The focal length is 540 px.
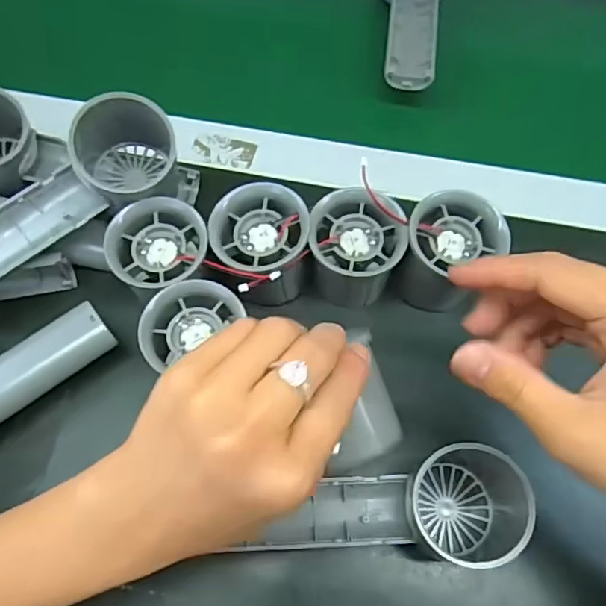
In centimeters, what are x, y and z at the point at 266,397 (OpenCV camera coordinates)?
(-1.2, 3.3, 17.6)

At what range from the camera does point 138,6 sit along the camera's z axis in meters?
0.787

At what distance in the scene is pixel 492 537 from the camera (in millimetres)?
281

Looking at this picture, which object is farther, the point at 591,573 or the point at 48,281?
the point at 48,281

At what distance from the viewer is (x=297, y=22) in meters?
0.866

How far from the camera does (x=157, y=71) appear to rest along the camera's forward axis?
0.827 m

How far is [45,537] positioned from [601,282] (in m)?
0.228

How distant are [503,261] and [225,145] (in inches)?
9.65

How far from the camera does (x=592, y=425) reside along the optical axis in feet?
0.595

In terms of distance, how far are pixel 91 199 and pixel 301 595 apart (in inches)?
10.05

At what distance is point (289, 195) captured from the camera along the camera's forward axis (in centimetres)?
30.7

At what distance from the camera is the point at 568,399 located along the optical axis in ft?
0.613

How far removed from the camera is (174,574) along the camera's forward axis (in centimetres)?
27.4

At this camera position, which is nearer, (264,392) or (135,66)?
(264,392)

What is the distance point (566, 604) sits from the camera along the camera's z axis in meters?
0.280

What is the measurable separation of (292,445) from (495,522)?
173mm

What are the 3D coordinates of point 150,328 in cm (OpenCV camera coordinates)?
(-8.1, 1.6, 28.4)

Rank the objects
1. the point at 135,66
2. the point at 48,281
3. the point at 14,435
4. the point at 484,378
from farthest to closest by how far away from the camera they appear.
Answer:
1. the point at 135,66
2. the point at 48,281
3. the point at 14,435
4. the point at 484,378

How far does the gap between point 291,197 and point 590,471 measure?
201 mm

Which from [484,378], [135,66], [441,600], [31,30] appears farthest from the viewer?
[135,66]

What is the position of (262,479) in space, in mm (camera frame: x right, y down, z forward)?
(-13, 57, 164)

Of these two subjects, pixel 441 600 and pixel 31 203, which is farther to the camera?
pixel 31 203

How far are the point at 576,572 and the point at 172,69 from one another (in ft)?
2.671
